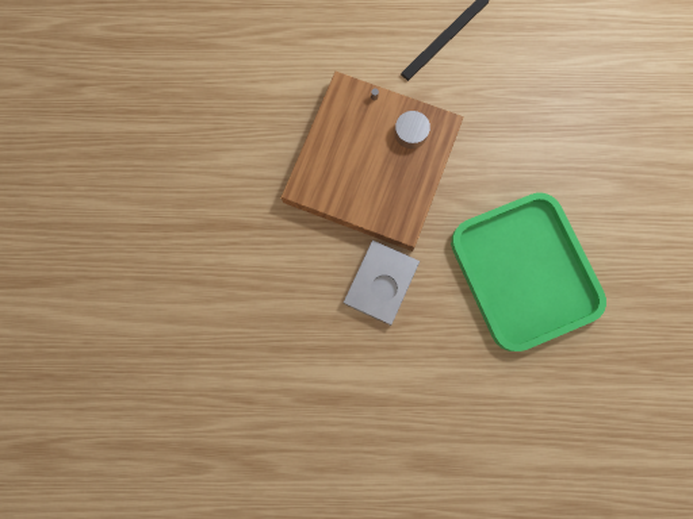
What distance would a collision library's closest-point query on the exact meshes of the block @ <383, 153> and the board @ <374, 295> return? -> About 6 millimeters
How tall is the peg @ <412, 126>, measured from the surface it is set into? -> About 15 millimeters
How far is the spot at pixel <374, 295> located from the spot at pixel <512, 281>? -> About 142 millimeters
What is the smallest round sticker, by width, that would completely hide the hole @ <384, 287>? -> About 27 millimeters
